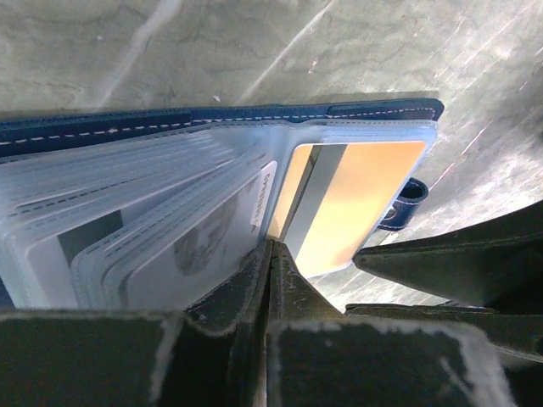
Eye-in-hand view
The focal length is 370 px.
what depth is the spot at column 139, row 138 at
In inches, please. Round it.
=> 4 in
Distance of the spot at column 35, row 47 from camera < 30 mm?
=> no
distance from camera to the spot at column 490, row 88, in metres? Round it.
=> 0.16 m
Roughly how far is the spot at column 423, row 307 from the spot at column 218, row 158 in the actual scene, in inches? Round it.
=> 4 in
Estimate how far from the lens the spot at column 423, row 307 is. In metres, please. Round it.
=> 0.16 m
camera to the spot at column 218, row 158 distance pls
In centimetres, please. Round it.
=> 10 cm
